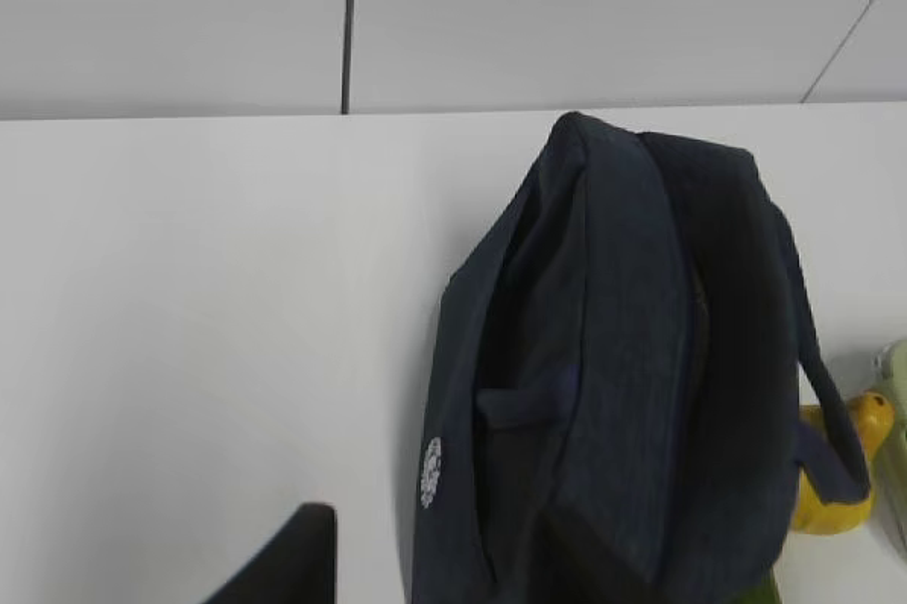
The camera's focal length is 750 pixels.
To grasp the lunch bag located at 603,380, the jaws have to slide right.
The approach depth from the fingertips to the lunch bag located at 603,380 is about 5.0 in.
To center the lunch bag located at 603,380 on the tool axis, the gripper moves 2.2 in to the right and 1.0 in down.
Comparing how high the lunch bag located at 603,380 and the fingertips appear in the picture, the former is higher.
